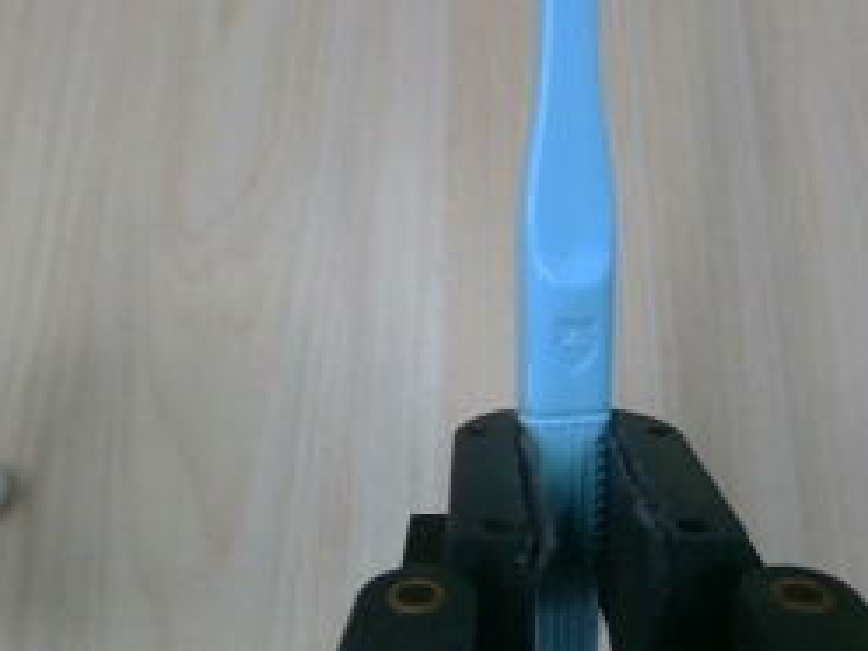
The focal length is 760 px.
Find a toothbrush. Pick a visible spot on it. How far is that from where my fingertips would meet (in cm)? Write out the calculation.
Where the fingertips would meet: pixel (565, 471), depth: about 11.4 cm
Toothbrush: pixel (565, 365), depth: about 9.6 cm
Forward = object depth - fingertip depth = 9.6 - 11.4 = -1.8 cm
Right of the fingertips: about -0.2 cm
Down from the fingertips: about -1.4 cm
Straight-line distance = sqrt(forward^2 + right^2 + down^2) = sqrt((-1.8)^2 + (-0.2)^2 + (-1.4)^2) = 2.3 cm
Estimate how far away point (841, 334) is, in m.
0.174
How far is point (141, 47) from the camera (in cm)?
22.5
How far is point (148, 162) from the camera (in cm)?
21.3
